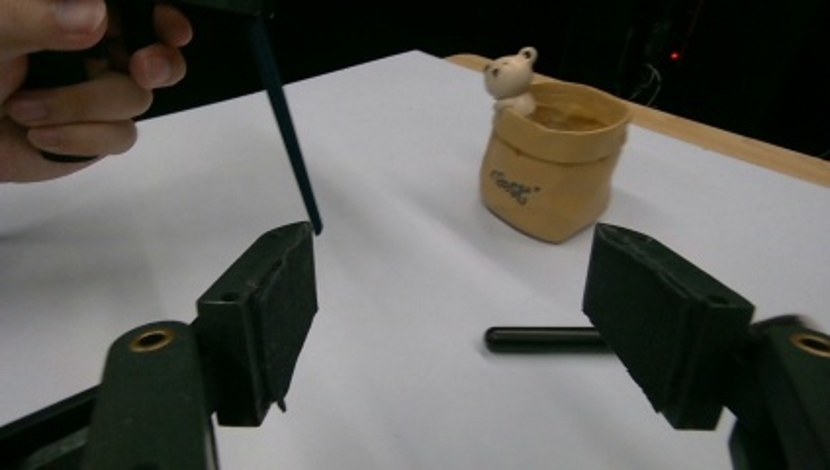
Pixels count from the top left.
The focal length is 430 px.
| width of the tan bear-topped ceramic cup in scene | 0.075 meters |
